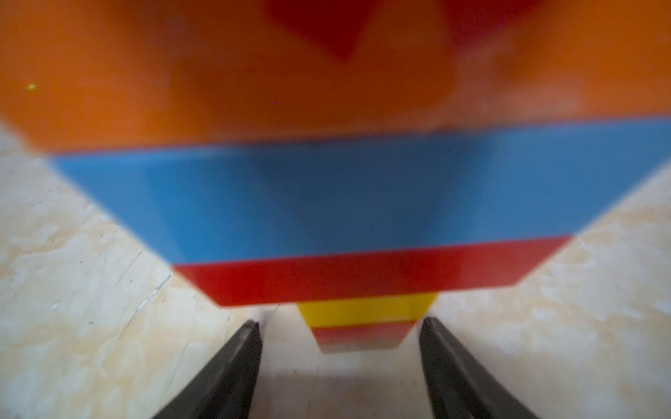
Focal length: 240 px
### Give the pixel coordinates of the counter.
(91,290)

### the depth at the surface at (353,365)?
0.097 m

### Let me know the depth of the surface at (464,372).
0.070 m

